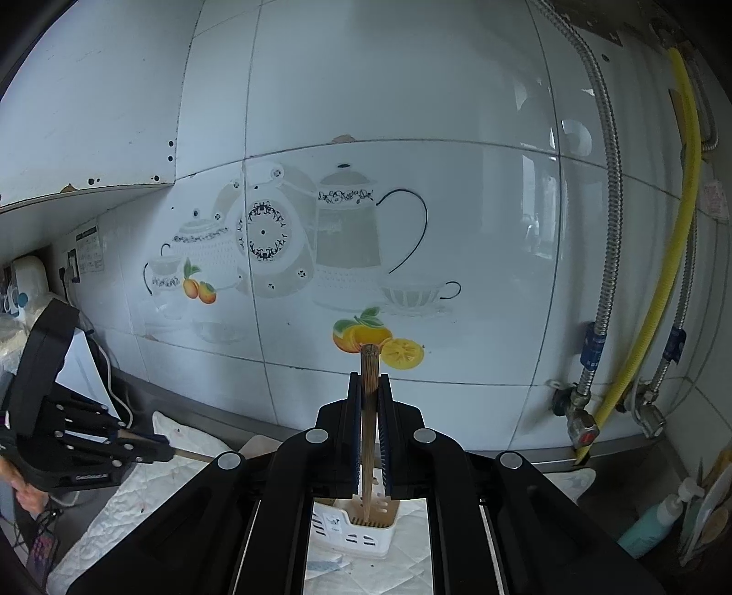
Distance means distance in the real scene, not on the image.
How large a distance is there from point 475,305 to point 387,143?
0.585ft

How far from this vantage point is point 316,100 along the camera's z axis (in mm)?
225

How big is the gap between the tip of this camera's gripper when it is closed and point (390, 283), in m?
0.161

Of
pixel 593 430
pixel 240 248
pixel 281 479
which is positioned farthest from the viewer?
pixel 240 248

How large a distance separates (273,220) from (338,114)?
131 mm

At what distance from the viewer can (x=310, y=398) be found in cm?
34.9

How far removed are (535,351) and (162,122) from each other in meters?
0.534

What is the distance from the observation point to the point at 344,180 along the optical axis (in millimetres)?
250

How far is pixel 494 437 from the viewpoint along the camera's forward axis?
31.1 cm

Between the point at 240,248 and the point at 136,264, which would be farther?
the point at 136,264

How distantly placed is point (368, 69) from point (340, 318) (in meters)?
0.267

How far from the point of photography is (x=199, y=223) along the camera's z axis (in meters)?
0.299

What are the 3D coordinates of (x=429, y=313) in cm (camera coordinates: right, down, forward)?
(6.5, 0.2, 27.7)

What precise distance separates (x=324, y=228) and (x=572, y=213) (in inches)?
9.90

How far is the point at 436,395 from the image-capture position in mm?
307

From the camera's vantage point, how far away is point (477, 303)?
26.2cm

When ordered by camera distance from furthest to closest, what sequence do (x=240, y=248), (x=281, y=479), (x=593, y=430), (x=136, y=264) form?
(x=136, y=264) → (x=240, y=248) → (x=593, y=430) → (x=281, y=479)

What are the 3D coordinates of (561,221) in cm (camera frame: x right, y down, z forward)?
(19.0, -8.7, 21.5)

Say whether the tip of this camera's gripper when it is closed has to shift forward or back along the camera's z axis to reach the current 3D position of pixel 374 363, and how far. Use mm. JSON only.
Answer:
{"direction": "back", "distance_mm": 19}

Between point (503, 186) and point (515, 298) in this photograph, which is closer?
point (503, 186)

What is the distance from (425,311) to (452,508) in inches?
9.28

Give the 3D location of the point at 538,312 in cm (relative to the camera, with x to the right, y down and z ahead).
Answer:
(17.8, 0.2, 25.0)

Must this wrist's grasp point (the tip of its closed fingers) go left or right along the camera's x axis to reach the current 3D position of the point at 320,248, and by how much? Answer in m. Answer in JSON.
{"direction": "left", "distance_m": 0.047}

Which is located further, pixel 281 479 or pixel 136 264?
pixel 136 264

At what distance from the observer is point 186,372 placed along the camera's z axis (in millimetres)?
397

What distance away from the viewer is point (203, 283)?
327mm

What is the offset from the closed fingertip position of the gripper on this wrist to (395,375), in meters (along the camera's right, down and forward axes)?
(0.032, 0.035, 0.180)
